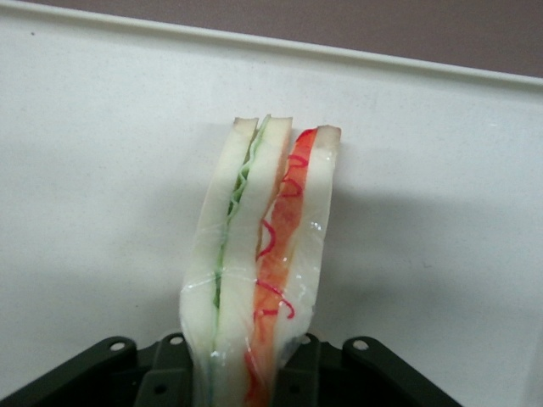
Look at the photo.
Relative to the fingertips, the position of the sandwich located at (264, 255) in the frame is higher.
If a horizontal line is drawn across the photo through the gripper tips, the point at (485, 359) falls below it.
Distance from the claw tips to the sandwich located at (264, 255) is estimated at 56 mm.
